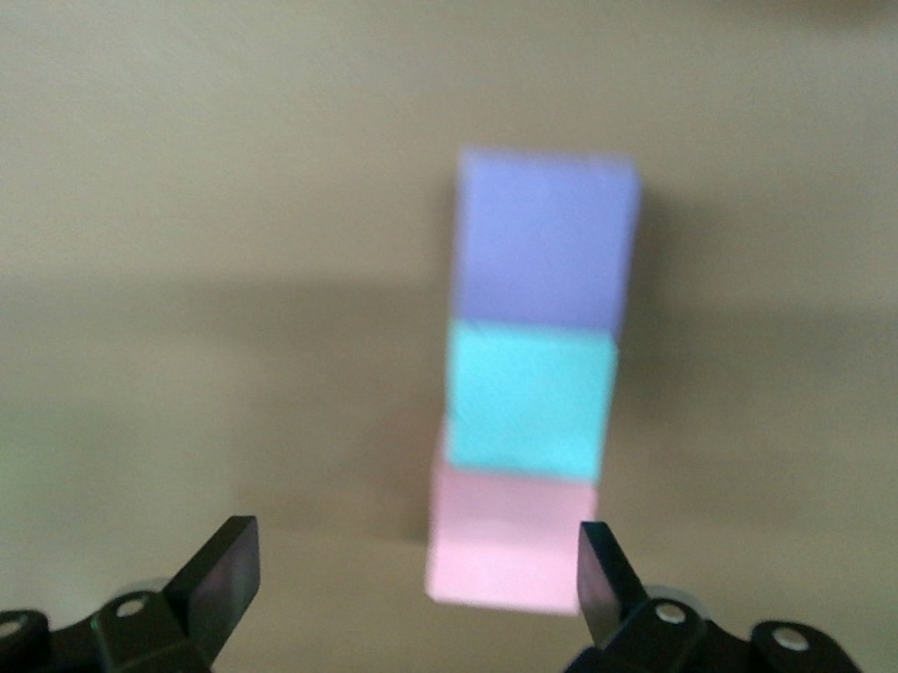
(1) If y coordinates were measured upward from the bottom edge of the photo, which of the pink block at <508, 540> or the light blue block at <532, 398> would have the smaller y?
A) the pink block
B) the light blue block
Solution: A)
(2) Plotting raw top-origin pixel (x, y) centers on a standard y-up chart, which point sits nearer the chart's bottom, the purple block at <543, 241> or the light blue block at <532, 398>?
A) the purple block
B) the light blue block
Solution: A)
